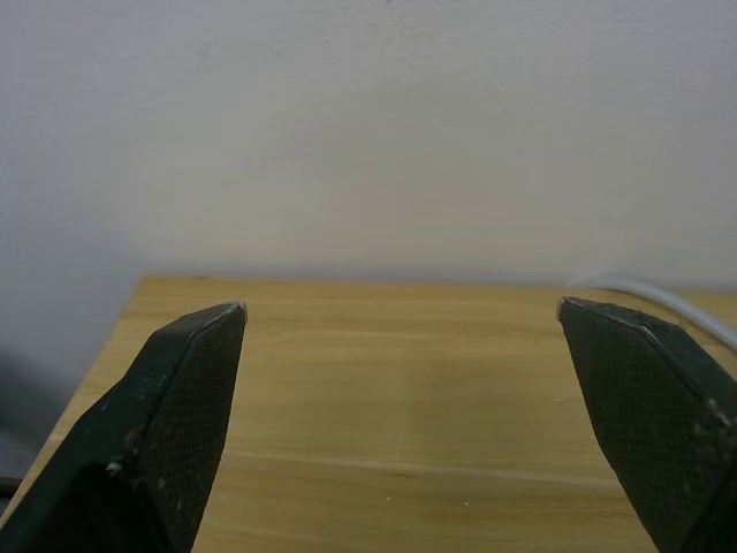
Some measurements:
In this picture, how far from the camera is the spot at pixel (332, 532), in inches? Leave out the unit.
7.1
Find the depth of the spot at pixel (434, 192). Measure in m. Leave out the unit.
0.231
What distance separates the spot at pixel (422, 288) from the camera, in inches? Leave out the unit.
10.5
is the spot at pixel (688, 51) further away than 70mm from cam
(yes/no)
Yes.
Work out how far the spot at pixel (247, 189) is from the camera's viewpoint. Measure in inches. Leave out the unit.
9.5
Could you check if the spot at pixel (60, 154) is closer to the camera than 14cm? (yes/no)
No.
